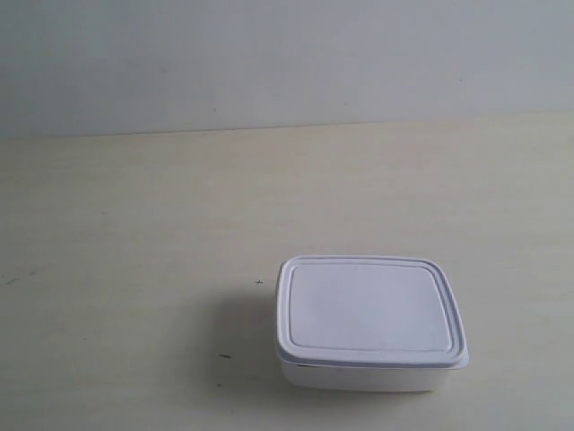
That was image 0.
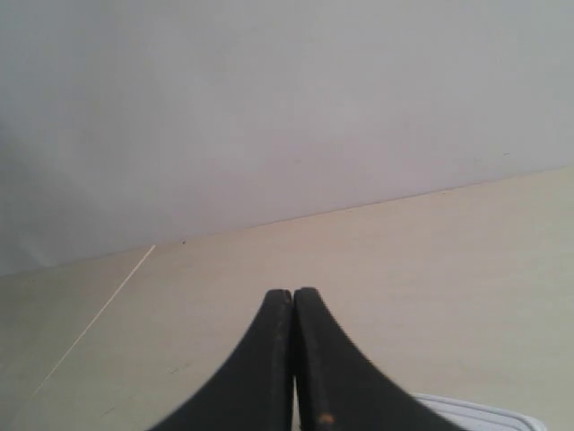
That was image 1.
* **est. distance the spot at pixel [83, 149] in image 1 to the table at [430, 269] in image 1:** 71.4 cm
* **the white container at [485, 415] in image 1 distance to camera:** 37.6 cm
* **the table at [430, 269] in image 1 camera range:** 61.1 cm
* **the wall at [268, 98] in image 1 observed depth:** 71.0 cm
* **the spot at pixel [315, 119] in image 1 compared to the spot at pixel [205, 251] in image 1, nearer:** the spot at pixel [315, 119] in image 1
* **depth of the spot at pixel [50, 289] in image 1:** 118.9 cm
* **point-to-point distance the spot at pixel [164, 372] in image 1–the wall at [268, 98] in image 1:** 46.4 cm
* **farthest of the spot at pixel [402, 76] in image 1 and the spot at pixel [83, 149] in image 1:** the spot at pixel [83, 149] in image 1
